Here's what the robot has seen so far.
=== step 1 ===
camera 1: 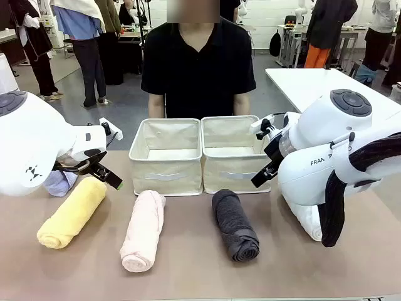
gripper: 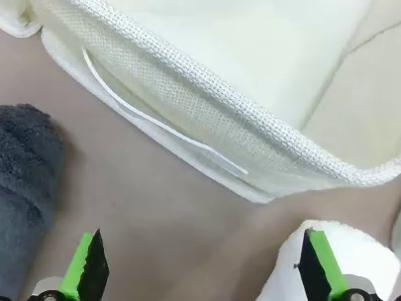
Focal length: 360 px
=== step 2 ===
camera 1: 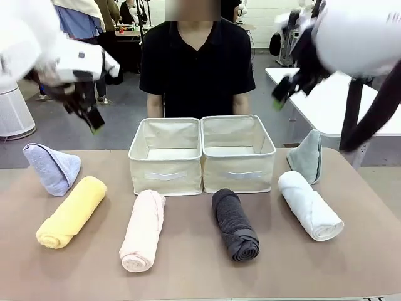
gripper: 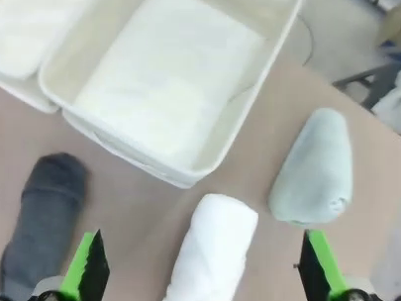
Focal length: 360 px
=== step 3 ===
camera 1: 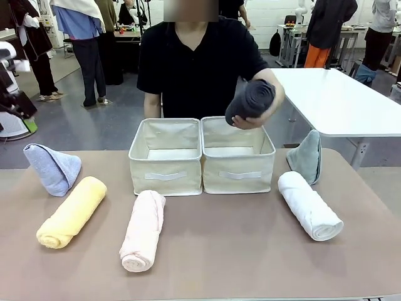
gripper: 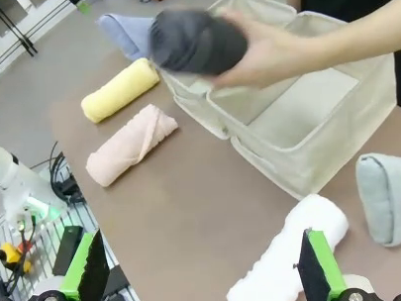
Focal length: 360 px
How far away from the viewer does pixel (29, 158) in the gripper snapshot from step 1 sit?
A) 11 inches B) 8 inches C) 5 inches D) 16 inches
B)
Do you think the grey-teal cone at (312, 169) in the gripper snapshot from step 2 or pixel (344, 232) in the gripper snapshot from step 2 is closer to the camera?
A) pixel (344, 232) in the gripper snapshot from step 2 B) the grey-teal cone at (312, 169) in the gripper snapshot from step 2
B)
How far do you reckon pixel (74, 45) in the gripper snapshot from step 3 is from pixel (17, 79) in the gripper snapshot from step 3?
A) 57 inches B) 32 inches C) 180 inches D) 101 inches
B)
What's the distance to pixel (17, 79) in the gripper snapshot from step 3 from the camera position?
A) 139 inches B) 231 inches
A)
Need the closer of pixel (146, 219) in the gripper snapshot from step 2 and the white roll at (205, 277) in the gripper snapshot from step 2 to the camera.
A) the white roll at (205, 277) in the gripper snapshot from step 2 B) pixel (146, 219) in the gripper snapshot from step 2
A)
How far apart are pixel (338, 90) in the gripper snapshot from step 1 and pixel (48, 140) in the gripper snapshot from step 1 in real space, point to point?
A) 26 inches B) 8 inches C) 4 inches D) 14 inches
B)
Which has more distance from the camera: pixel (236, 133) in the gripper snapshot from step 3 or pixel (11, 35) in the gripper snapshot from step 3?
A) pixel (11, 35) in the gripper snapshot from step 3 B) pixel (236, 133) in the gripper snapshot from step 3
A)
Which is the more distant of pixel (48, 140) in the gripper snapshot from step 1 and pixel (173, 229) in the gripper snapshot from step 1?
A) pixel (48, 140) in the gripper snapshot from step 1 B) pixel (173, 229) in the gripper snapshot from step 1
B)
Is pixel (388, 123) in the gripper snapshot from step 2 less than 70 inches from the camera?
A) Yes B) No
A)
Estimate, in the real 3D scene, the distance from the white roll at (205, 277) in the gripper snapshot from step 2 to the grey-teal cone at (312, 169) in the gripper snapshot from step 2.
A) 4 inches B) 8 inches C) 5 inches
B)
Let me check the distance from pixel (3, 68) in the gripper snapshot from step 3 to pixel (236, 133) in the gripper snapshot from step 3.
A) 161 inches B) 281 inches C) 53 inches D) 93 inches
A)
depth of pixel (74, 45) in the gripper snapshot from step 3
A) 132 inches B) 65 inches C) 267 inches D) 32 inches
A)
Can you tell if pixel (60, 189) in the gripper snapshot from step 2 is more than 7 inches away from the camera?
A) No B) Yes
B)
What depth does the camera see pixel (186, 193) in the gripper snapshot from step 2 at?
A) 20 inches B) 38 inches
A)
